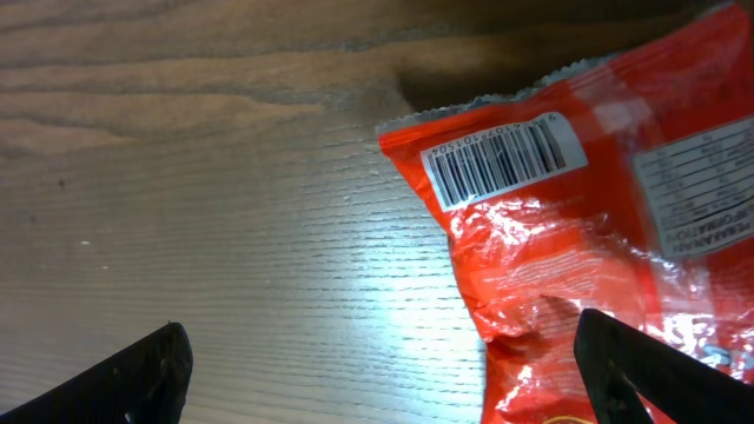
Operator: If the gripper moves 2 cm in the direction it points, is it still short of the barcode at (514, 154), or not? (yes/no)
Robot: Yes
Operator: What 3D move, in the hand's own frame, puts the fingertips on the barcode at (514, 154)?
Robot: 4.2 cm right, 3.9 cm up, 3.9 cm forward.
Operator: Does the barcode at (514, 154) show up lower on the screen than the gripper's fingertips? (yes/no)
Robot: No.
